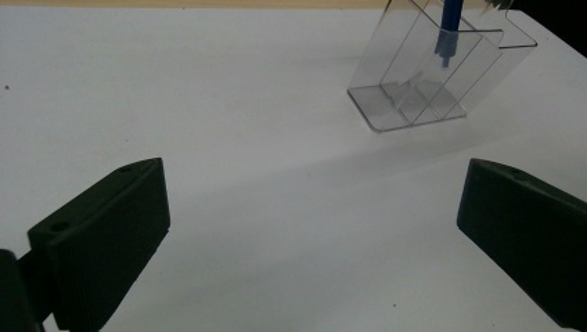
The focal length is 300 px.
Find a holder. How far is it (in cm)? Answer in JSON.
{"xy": [431, 68], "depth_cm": 21.9}
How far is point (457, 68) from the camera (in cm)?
23.0
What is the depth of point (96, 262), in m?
0.062
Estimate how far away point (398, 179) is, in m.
0.247
